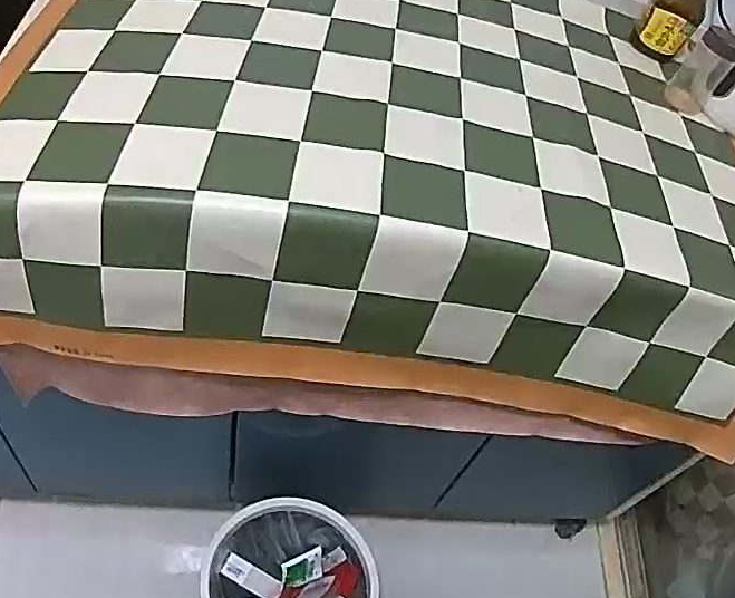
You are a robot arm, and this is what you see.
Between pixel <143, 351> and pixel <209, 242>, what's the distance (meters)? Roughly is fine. around 0.15 metres
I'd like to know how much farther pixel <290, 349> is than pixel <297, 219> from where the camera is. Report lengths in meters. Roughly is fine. around 0.11 metres
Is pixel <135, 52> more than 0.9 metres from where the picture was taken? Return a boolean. false
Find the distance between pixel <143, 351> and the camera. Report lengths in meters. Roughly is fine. around 0.64 metres
